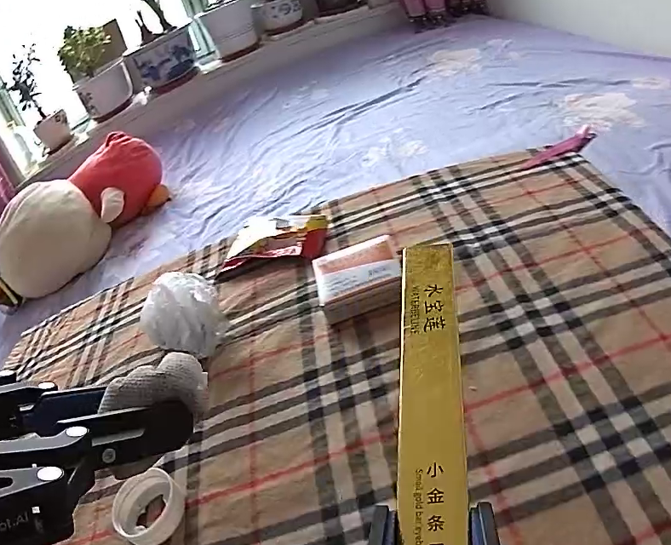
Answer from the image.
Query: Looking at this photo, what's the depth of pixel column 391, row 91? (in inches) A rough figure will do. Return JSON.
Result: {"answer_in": 55}
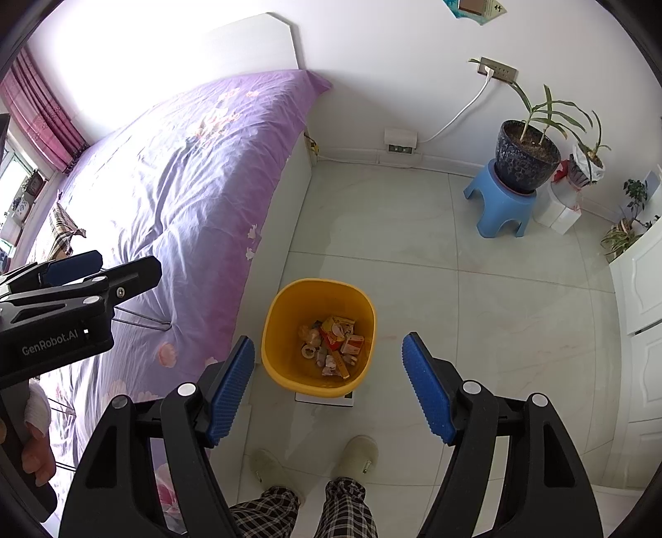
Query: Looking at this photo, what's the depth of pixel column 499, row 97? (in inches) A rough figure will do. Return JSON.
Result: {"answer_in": 25}
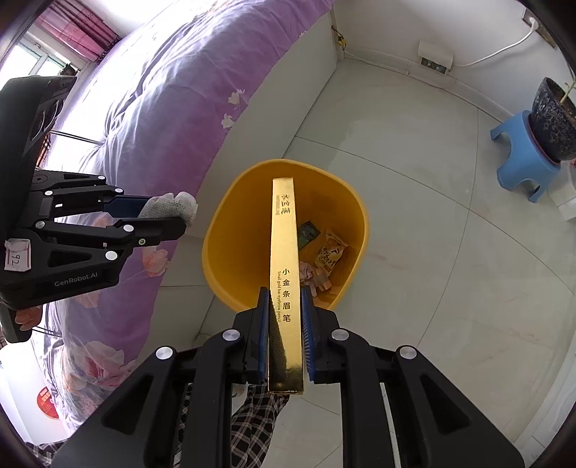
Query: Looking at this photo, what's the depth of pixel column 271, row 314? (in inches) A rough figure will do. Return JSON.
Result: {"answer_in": 4}
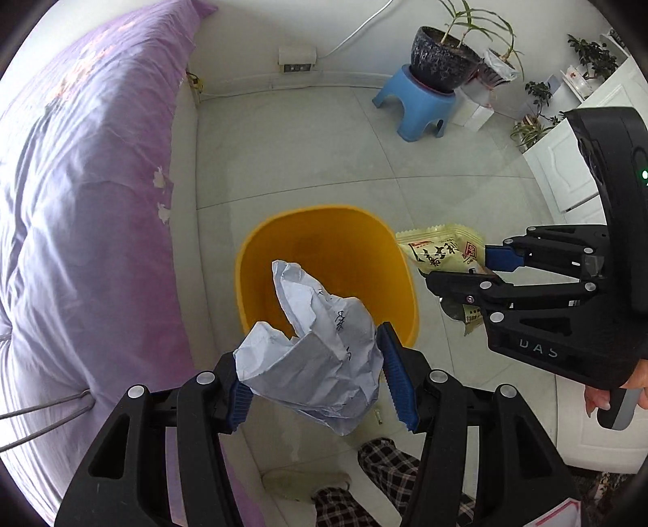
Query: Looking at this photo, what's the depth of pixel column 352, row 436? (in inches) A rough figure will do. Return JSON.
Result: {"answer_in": 22}
